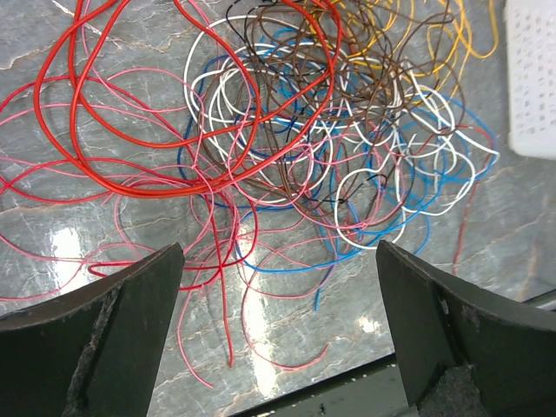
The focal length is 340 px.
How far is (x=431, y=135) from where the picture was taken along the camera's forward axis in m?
0.351

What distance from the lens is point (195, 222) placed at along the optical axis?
26.0 centimetres

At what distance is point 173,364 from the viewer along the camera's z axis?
24.9 centimetres

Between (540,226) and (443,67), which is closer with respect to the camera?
(443,67)

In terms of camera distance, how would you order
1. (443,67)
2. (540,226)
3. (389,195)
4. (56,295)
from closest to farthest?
(56,295) < (389,195) < (443,67) < (540,226)

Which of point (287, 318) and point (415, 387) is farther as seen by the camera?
point (287, 318)

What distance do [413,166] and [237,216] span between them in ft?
0.618

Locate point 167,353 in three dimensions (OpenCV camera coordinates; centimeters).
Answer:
(-8.5, 10.6, 24.8)

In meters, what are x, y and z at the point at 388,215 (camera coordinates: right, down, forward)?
(0.101, 0.005, 0.326)

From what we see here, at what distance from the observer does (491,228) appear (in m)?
0.380

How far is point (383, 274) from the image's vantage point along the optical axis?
14.1 centimetres

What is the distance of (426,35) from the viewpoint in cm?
35.8

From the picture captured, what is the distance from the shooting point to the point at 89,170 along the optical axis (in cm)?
22.3

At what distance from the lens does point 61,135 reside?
230 millimetres

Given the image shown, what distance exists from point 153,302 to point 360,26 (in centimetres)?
31.7

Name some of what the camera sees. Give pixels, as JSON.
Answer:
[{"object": "cables", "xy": [295, 147]}]

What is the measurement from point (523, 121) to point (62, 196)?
0.450 meters

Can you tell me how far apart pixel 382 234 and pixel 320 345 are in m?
0.116
